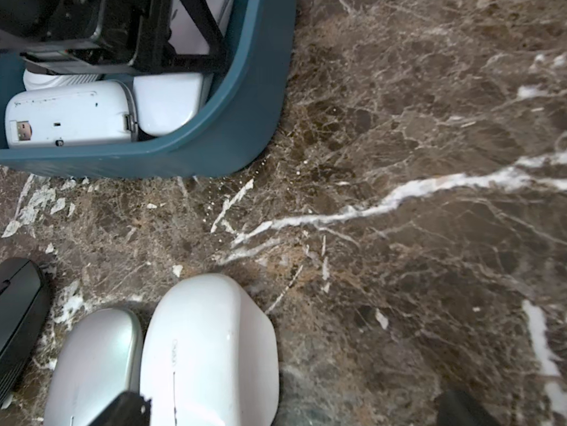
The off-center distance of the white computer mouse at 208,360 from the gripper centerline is 3.6 centimetres left.
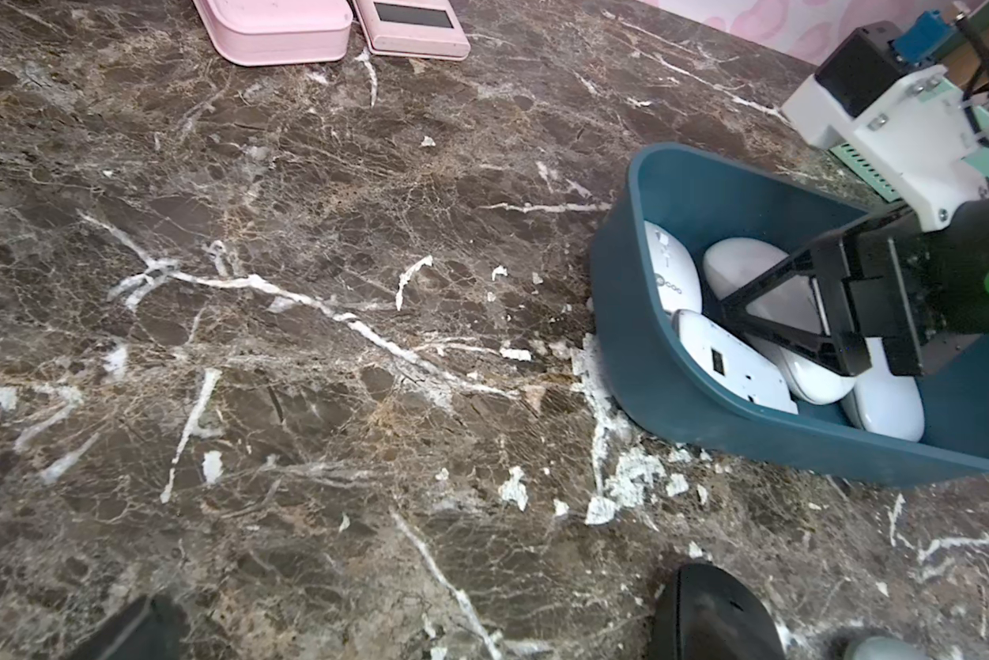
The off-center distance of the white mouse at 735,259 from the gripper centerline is 19.6 centimetres right.
